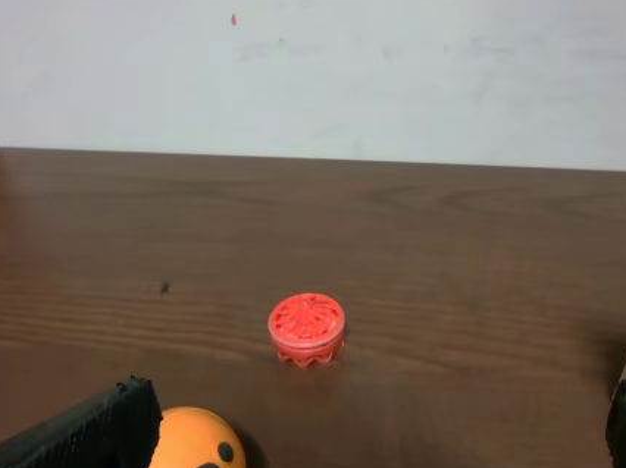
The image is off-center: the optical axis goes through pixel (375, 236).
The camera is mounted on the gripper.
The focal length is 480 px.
Report the 3D vector pointing from the gripper's fingertips to the small orange toy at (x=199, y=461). Axes: x right, y down, z forward. Units: cm.
=> (-7.3, 6.0, 10.1)
